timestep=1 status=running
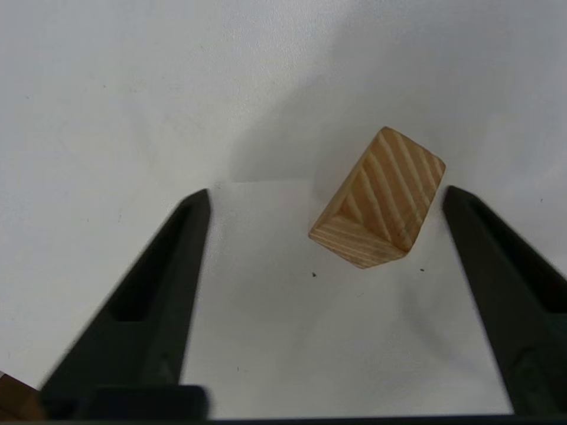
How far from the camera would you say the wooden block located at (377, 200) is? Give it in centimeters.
approximately 11.2cm
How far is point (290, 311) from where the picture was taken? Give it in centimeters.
approximately 15.4cm
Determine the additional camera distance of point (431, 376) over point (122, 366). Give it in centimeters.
approximately 8.6cm
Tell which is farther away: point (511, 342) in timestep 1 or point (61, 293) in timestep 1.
point (61, 293) in timestep 1
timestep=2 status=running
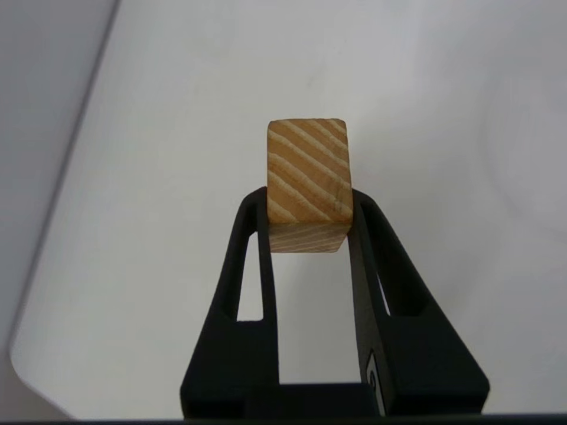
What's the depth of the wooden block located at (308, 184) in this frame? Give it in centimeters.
approximately 11.3cm
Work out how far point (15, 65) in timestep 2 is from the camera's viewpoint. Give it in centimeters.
approximately 22.7cm
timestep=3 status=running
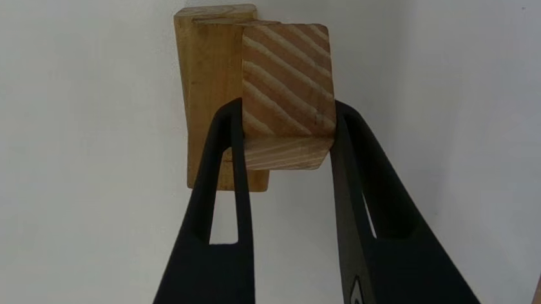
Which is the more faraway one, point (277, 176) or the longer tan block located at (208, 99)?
point (277, 176)
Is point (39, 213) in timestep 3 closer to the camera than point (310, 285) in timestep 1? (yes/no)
no
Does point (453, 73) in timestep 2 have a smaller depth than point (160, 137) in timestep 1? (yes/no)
no
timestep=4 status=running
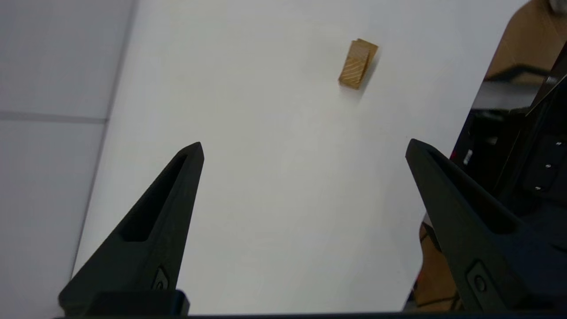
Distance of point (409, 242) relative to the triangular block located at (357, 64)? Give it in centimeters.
approximately 26.9cm
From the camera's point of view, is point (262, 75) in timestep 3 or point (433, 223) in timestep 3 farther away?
point (433, 223) in timestep 3
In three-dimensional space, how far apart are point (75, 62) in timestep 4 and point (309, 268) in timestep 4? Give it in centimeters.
approximately 49.0cm
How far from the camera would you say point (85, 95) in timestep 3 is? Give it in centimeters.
approximately 17.3cm
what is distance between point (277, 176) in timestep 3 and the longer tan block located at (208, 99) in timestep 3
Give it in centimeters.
approximately 6.8cm
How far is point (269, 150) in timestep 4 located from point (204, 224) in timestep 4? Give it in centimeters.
approximately 17.6cm
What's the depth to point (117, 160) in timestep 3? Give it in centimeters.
approximately 18.7cm
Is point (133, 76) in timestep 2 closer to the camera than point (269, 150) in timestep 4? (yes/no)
yes
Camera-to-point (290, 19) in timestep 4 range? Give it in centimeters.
approximately 43.2cm
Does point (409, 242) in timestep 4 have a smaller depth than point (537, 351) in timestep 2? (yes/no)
no
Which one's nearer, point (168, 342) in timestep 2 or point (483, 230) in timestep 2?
point (483, 230) in timestep 2
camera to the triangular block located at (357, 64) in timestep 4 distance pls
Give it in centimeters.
approximately 38.3cm
